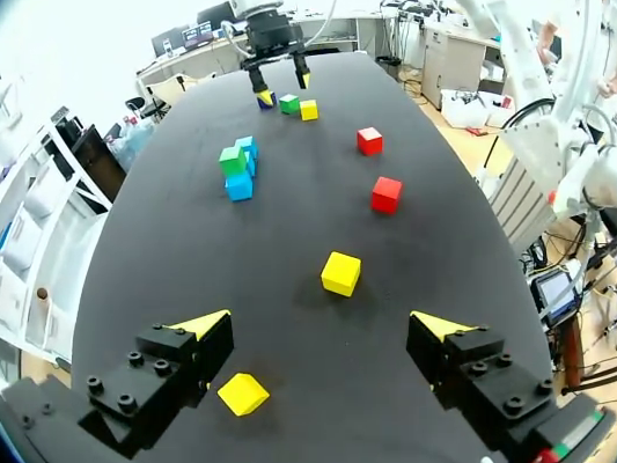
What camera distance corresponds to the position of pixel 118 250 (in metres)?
0.328

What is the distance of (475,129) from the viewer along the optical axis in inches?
60.85

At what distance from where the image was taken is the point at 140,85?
6.566 ft

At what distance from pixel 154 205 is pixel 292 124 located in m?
0.302

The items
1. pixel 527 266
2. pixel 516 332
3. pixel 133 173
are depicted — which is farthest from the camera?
pixel 527 266

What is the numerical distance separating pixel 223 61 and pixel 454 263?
3.158 m

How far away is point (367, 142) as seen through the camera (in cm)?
34.0

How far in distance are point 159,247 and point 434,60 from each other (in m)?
2.261

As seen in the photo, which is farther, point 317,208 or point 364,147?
point 364,147

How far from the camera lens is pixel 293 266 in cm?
27.3

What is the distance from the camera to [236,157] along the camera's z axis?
306 mm

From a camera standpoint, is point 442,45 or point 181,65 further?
point 181,65

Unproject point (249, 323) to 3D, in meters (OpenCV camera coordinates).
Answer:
(-0.063, 0.098, 0.241)

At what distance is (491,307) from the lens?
0.204 meters

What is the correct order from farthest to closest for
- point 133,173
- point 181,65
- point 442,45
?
point 181,65, point 442,45, point 133,173

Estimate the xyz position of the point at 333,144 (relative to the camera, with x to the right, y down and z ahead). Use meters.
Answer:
(0.042, -0.146, 0.388)

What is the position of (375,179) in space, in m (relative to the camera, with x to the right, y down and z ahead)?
(0.094, -0.073, 0.330)

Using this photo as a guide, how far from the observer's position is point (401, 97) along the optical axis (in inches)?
18.33

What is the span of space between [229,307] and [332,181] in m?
0.216

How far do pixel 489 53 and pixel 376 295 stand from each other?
2.599 metres

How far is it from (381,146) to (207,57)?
9.866ft

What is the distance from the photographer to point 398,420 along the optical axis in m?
0.164

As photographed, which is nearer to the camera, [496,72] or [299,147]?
[299,147]
